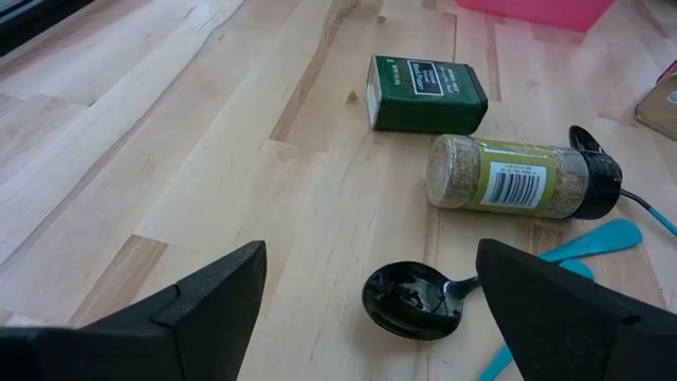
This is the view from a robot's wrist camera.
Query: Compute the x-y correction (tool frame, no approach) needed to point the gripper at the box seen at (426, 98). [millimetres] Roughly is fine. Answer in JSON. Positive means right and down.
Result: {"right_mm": 49, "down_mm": -36}
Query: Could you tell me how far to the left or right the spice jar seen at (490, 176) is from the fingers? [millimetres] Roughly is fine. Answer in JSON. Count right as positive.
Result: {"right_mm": 73}
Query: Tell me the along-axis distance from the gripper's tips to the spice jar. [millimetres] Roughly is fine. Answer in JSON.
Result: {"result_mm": 87}
